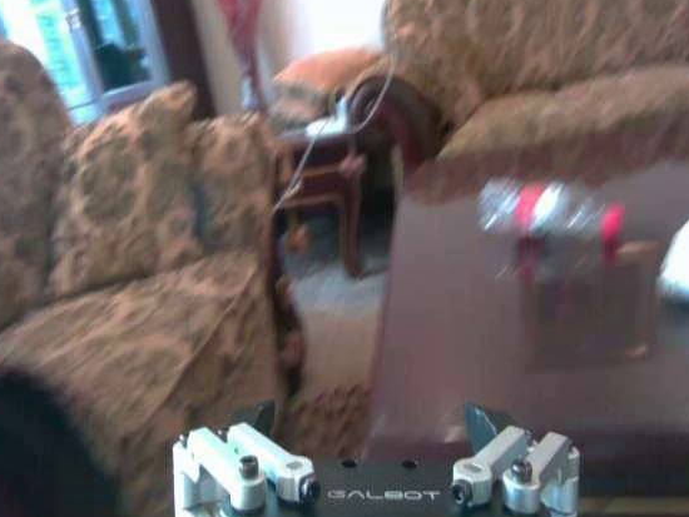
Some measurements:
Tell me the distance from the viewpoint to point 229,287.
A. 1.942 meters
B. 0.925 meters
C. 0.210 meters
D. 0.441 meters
B
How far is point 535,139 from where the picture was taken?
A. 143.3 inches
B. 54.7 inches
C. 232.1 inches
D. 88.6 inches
B
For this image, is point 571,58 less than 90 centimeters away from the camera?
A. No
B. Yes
A
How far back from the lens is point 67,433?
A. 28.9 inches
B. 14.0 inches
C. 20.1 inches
C
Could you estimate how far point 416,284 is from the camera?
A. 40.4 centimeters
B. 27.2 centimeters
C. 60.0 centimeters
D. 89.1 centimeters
C
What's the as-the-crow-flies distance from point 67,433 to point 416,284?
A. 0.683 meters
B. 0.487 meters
B
